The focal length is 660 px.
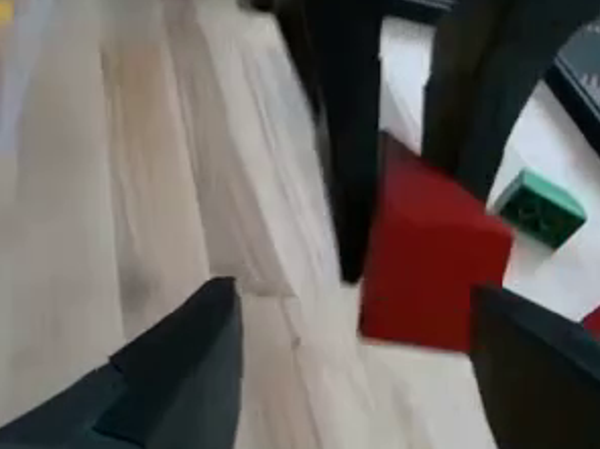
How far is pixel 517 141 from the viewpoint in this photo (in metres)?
0.515

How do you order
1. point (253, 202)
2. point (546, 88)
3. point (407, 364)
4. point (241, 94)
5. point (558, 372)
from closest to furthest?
point (558, 372) < point (407, 364) < point (253, 202) < point (241, 94) < point (546, 88)

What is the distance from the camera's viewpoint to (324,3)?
0.433ft

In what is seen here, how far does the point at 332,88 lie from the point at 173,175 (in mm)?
219

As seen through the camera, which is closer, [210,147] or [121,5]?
[210,147]

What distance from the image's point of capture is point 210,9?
469 mm

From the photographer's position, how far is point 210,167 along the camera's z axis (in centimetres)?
36.1

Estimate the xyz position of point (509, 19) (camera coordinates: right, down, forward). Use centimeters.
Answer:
(4.4, -4.4, 13.8)

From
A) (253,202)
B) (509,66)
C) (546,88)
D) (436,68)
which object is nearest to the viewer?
(509,66)

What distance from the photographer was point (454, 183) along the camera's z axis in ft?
0.495

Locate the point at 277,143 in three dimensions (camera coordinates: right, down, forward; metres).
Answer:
(-0.013, -0.049, 0.398)

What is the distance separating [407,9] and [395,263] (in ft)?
1.615

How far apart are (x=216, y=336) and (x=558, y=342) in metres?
0.042

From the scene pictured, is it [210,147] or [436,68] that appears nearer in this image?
[436,68]

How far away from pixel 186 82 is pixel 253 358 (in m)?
0.189

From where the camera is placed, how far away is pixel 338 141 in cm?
14.3

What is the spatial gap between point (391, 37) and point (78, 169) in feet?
1.046

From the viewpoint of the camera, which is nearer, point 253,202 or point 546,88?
point 253,202

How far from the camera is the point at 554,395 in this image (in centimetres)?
7.8

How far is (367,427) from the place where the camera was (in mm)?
293

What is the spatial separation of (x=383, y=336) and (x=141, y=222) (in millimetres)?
205

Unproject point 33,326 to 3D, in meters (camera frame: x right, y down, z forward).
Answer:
(-0.105, 0.040, 0.263)

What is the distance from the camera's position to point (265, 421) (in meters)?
0.276
